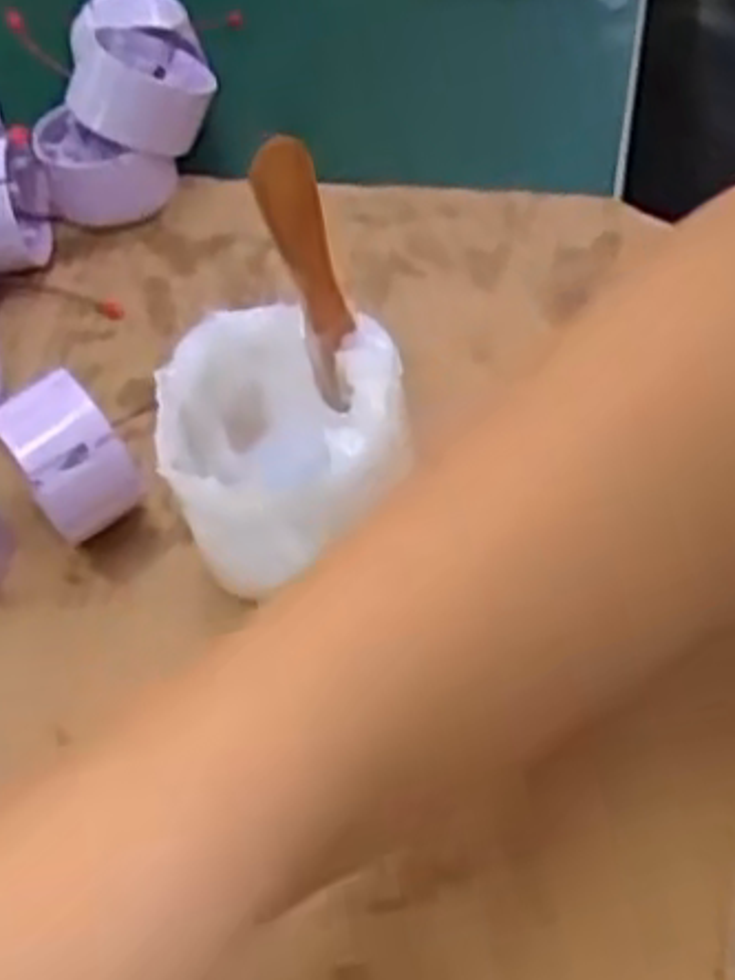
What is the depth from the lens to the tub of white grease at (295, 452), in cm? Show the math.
Opposite edges: (269, 303), (269, 596)
Actual size parallel to the image plane ~ 8.2 cm
Apparent size = 596 - 303 = 293 px
Focal length ~ 1370 px
Distance from the camera = focal length * actual size / apparent size = 1370 * 8.2 / 293 = 38.3 cm
